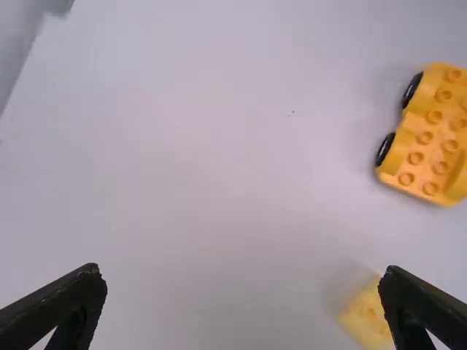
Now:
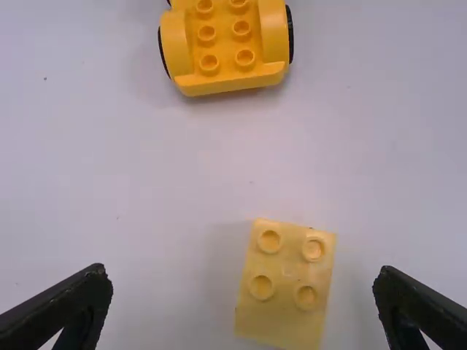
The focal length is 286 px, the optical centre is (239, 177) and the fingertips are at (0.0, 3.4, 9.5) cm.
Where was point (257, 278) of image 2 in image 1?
[368, 309]
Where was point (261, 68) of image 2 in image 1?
[439, 198]
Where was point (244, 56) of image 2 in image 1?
[433, 186]
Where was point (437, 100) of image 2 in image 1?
out of view
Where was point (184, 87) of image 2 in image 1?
[383, 180]
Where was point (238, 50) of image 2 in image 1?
[431, 180]
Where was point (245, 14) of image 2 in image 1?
[450, 157]
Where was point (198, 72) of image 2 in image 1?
[397, 177]
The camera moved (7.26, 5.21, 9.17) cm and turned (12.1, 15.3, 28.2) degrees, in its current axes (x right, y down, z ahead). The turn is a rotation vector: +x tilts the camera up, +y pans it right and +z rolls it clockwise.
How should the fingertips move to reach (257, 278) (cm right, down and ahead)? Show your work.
Match in image 1: (368, 309)
Lens distortion: small
Corrected for the turn = (368, 309) rotated by (-12.1, -15.3, -28.2) degrees = (354, 307)
Parallax in x = 354 - 257 = 97 px
Pixels from centre = 354 - 239 = 115 px
Depth = (focal length * move right - pixels from centre * move ahead) / parallax = (286 * 7.26 - 115 * 9.17) / 97 = (2076.36 - 1054.55) / 97 = 1021.81 / 97 = 10.5 cm
Right of the camera = (x - centre x) * depth / focal length = (257 - 239) * 10.5 / 286 = 0.7 cm
Down from the camera = (y - centre y) * depth / focal length = (278 - 177) * 10.5 / 286 = 3.7 cm
Offset = (right, down, depth) - fingertips = (0.7, 3.7, 10.5) - (0.0, 3.4, 9.5) = (0.7, 0.3, 1.0) cm
Would the fingertips close on that exact spot? maybe
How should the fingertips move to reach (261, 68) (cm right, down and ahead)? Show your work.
Match in image 1: (439, 198)
Lens distortion: small
Corrected for the turn = (439, 198) rotated by (-12.1, -15.3, -28.2) degrees = (346, 182)
Parallax in y = 182 - 68 = 114 px
Pixels from centre = 182 - 177 = 5 px
Depth = (focal length * move down - pixels from centre * move ahead) / parallax = (286 * 5.21 - 5 * 9.17) / 114 = (1490.06 - 45.85) / 114 = 1444.21 / 114 = 12.7 cm
Right of the camera = (x - centre x) * depth / focal length = (261 - 239) * 12.7 / 286 = 1.0 cm
Down from the camera = (y - centre y) * depth / focal length = (68 - 177) * 12.7 / 286 = -4.8 cm
Offset = (right, down, depth) - fingertips = (1.0, -4.8, 12.7) - (0.0, 3.4, 9.5) = (1.0, -8.2, 3.2) cm
Would the fingertips close on that exact spot? no
